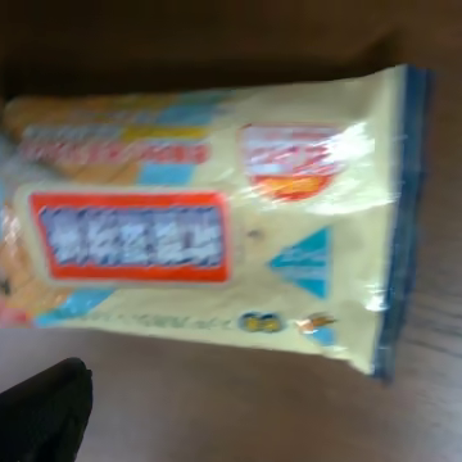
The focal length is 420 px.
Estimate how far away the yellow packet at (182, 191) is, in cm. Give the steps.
Actual size ≈ 11.2 cm
Edges: (168, 337), (192, 92)
Size in pixels = √((192 - 168)² + (337 - 92)²) = 246 px
Distance = focal length × actual size / size in pixels = 420 × 11.2 / 246 = 19.1 cm
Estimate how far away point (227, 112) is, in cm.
15.9
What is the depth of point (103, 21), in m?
0.189
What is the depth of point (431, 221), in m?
0.183
